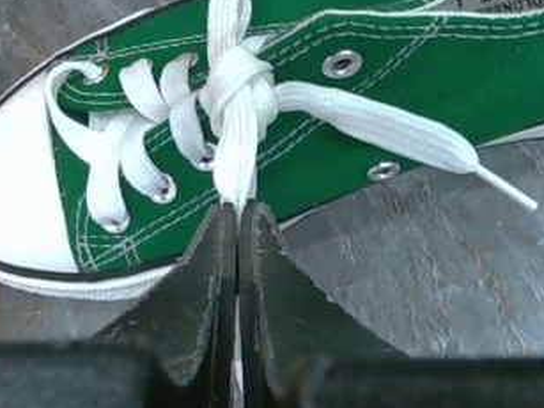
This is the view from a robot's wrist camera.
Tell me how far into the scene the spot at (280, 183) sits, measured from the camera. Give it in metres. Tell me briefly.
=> The spot at (280, 183) sits 0.191 m from the camera.
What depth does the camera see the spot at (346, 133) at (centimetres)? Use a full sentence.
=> The spot at (346, 133) lies at roughly 17.8 cm from the camera.
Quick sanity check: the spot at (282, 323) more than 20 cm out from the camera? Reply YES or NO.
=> NO
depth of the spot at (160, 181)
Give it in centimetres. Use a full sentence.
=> The distance between the lens and the spot at (160, 181) is 19.7 cm.
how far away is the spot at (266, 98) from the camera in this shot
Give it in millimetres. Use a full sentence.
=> The z-distance from the camera to the spot at (266, 98) is 161 mm.
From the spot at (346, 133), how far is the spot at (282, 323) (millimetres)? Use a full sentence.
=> The direct distance between the spot at (346, 133) and the spot at (282, 323) works out to 100 mm.
